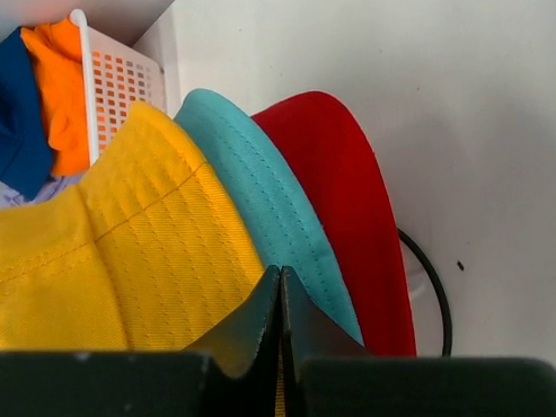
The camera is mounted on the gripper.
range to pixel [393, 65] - 28.6 cm
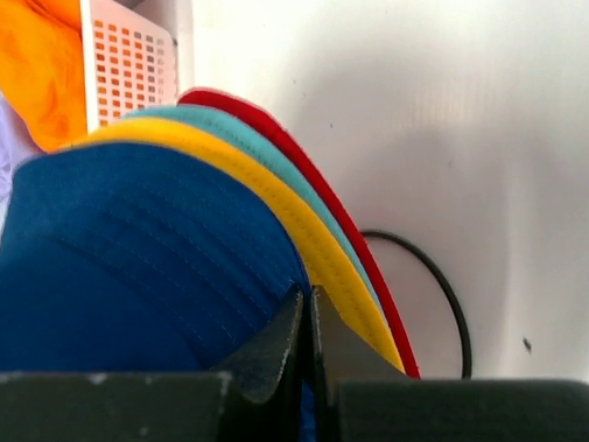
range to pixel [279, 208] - 15.8 cm
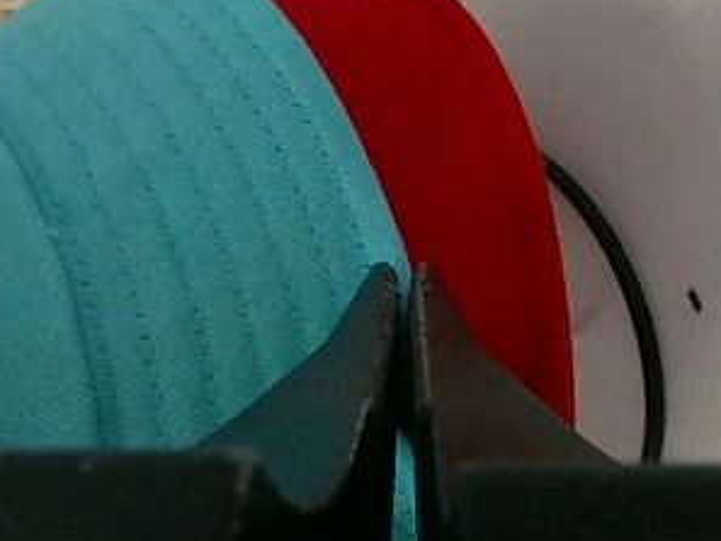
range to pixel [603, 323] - 25.6 cm
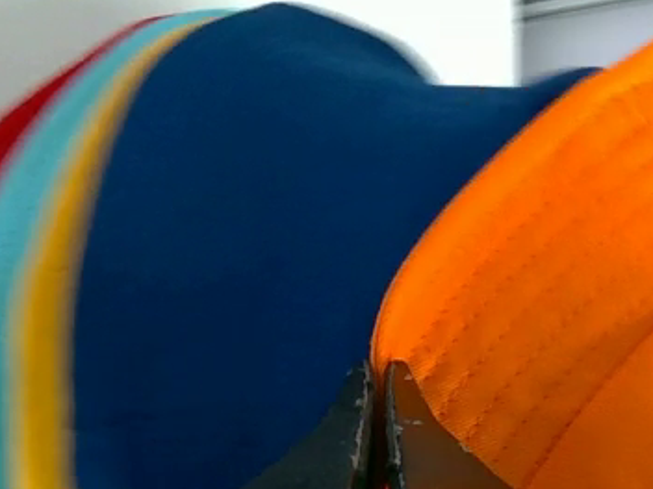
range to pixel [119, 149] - 19.6 cm
